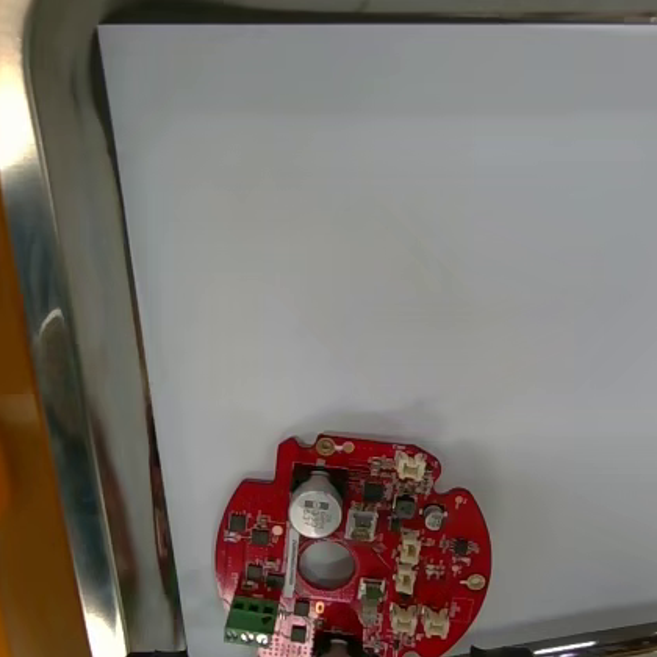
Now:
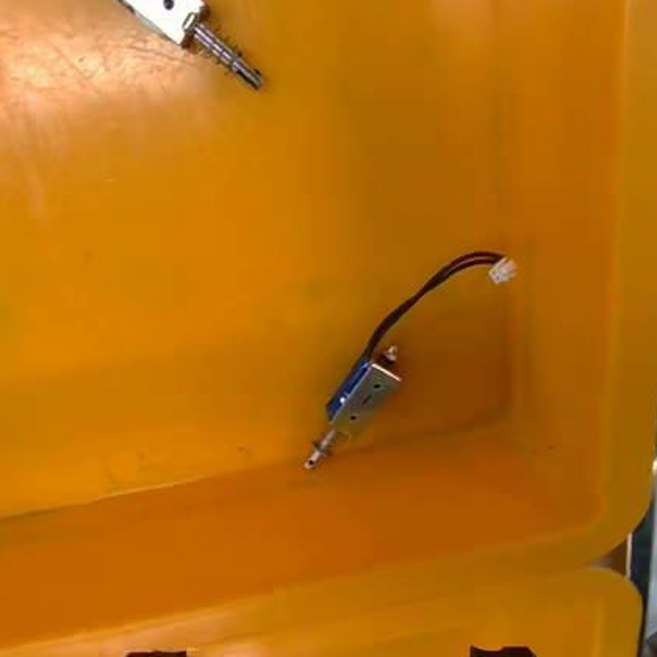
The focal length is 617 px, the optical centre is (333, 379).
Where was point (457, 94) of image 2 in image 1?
out of view
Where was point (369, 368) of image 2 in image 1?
out of view
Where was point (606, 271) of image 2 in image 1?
out of view
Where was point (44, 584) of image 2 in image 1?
out of view
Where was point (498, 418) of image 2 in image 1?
out of view
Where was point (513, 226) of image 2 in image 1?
out of view
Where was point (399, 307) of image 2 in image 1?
out of view
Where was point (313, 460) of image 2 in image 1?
out of view
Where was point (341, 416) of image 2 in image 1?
out of view
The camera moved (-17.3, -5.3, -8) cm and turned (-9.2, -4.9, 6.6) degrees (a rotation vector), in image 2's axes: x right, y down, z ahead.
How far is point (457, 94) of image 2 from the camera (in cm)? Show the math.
Same point in image 1: out of view, so can't triangulate
Depth by eye ≈ 19.6 cm
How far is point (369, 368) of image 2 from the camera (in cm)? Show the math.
Same point in image 1: out of view, so can't triangulate
Depth by eye ≈ 21.9 cm
